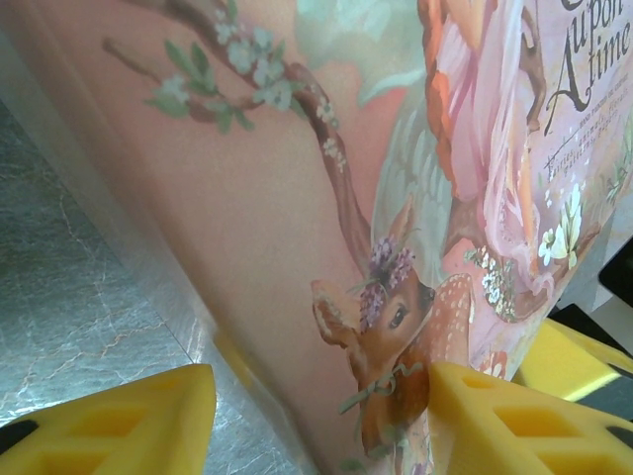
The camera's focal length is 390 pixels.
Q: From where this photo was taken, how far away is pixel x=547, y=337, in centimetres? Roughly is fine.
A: ~16 centimetres
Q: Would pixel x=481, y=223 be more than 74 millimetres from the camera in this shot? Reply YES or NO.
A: YES
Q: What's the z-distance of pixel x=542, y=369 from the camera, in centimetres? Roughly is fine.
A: ~15 centimetres
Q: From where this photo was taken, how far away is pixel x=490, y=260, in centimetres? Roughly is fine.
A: ~10 centimetres
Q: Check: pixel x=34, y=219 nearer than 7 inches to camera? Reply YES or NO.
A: YES
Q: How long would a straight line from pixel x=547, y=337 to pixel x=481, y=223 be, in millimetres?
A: ~94 millimetres
